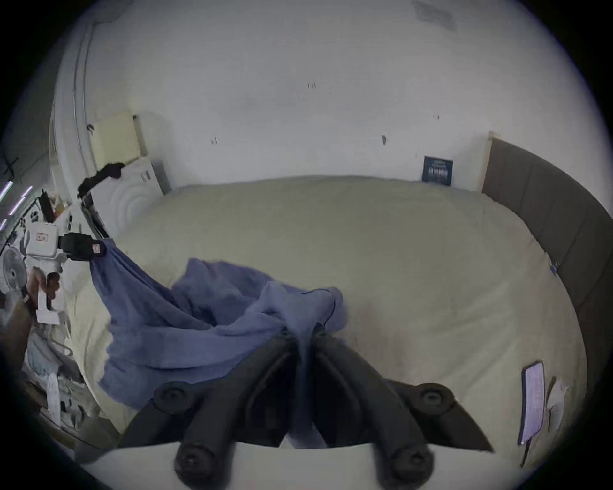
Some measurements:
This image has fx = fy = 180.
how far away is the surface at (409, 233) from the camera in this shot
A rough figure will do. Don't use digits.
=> Four hundred twenty-six millimetres
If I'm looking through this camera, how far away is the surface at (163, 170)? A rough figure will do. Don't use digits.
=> One thousand one hundred sixteen millimetres
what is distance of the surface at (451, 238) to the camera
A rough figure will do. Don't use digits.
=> Three hundred eighty-three millimetres
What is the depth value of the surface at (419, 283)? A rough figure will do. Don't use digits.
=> Three hundred three millimetres
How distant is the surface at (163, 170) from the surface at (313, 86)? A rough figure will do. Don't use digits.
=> One thousand three hundred thirteen millimetres
